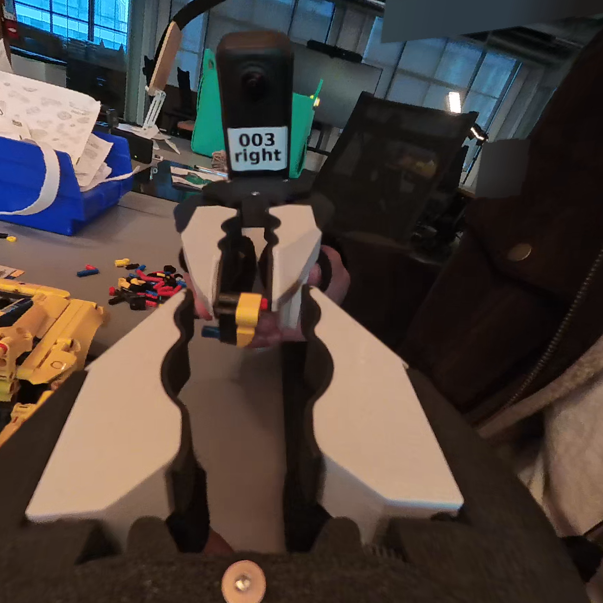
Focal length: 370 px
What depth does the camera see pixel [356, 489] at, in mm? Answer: 66 mm
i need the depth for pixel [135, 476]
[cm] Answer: 6.2 cm
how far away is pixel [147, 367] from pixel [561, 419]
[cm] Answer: 26.9 cm
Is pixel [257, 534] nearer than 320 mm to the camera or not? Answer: yes
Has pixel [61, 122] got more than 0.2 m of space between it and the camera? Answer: yes
